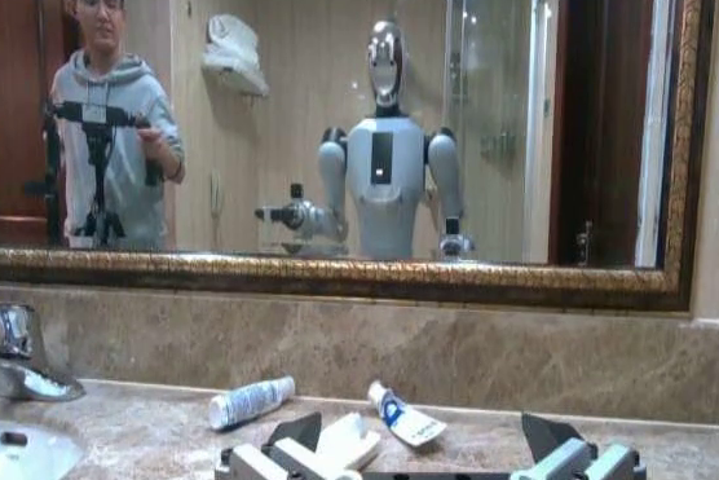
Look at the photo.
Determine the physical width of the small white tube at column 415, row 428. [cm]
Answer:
I'd put it at 4.5 centimetres.
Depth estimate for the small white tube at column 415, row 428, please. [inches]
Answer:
Depth: 23.0 inches.
